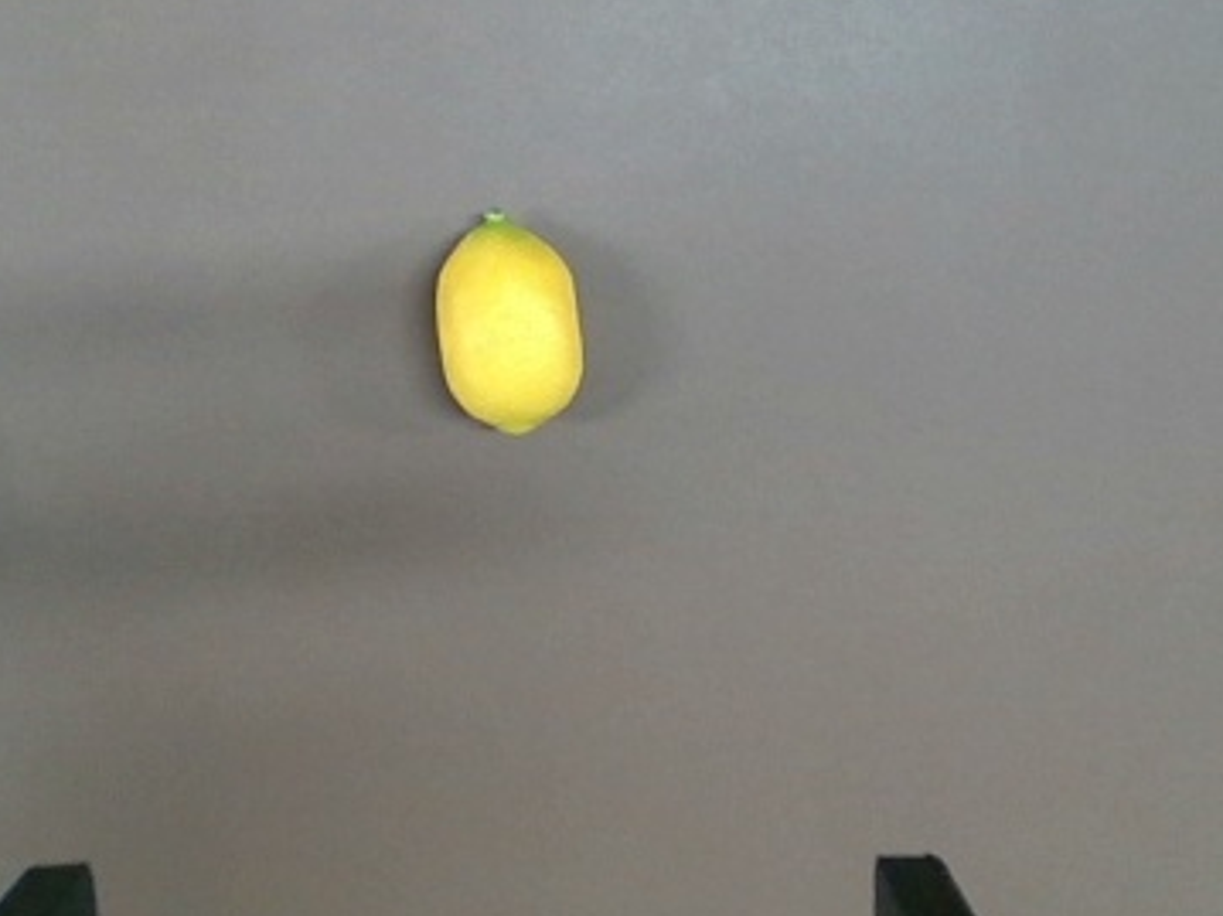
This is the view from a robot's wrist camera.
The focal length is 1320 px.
### What's the grasp width for the lemon seen at 505,304 (meters)?
0.057 metres

### For this image, determine the depth of the lemon seen at 505,304. Give it in meters.
0.524 metres

### Report the longest visible dimension of the lemon seen at 505,304. Give it in meters.
0.088 metres

